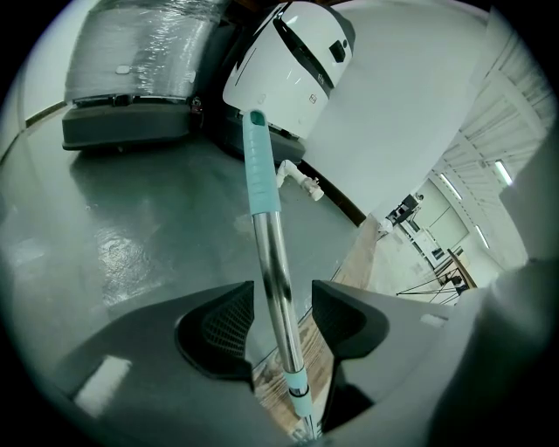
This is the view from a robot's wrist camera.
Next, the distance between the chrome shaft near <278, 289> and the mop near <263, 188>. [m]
0.08 m
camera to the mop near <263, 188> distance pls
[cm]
9 cm
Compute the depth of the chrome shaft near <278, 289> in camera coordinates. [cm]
9 cm
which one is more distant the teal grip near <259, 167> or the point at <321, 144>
the point at <321, 144>
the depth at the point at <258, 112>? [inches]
4 in
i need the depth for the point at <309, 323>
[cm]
28 cm
